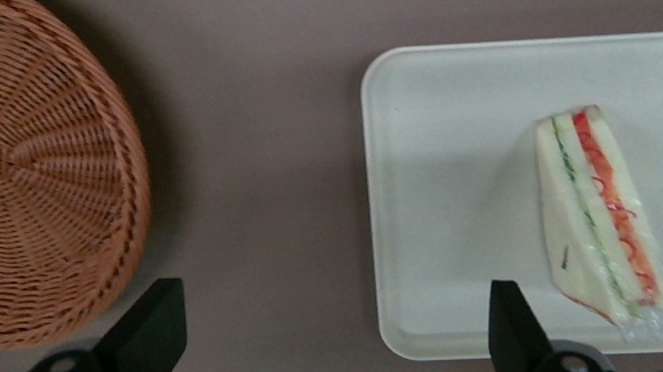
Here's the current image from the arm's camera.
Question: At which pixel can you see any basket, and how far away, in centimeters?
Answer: [30, 167], 40.0 cm

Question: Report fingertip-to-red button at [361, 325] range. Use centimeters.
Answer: Red button not found

